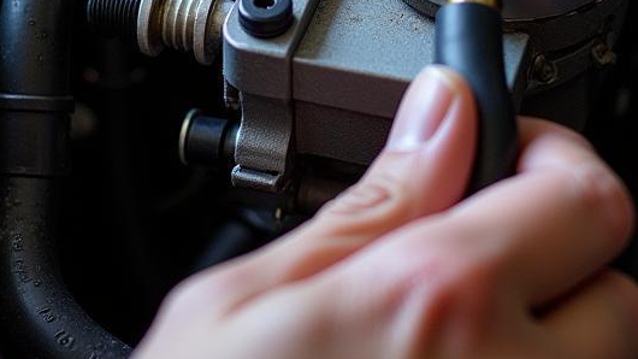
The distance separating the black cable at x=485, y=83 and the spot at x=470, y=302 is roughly 7.1 centimeters.
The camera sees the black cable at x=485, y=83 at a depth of 64.1 centimeters.
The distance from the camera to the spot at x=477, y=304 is 59.7 centimeters.
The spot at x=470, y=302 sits 59.6 centimeters from the camera.
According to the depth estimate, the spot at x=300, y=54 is 68.6 centimeters from the camera.
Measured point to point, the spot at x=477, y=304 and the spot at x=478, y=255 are 1.4 centimeters apart.
